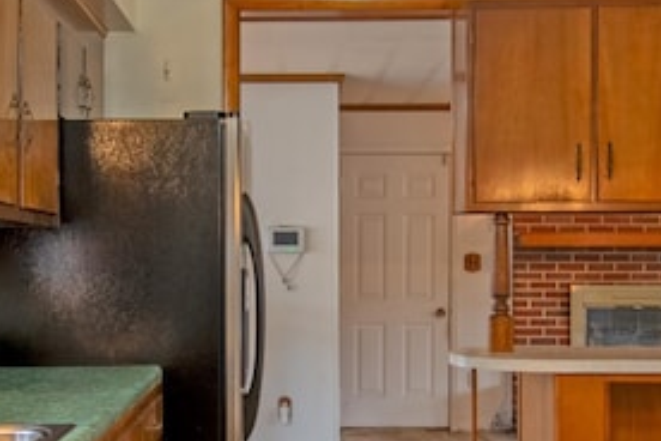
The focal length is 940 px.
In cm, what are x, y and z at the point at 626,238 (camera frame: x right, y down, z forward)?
(178, 12, 583)

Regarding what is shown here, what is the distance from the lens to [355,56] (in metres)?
5.54

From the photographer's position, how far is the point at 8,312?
282 centimetres

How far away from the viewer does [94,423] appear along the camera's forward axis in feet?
6.10

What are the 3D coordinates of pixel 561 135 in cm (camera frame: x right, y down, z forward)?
(87, -32, 365)

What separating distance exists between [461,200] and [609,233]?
2.49m

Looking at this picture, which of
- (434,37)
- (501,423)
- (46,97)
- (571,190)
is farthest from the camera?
(501,423)

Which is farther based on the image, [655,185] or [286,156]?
[286,156]

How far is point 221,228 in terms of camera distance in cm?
284

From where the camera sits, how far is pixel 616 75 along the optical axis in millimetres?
3668

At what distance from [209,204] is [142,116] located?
3.35 ft

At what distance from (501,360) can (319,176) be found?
9.59ft

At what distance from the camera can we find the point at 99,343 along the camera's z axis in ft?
9.19

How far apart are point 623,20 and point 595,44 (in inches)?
5.6

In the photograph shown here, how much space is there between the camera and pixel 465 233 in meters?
6.86

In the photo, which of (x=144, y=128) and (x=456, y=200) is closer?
(x=144, y=128)

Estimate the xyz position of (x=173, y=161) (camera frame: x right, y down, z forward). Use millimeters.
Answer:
(-481, -178, 2864)

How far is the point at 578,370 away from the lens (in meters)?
3.17

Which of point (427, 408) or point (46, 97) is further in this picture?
point (427, 408)

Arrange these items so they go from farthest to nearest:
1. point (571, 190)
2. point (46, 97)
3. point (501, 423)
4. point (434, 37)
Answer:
point (501, 423) → point (434, 37) → point (571, 190) → point (46, 97)

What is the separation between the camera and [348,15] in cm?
386

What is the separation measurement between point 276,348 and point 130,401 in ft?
12.1

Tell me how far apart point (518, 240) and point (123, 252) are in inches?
142
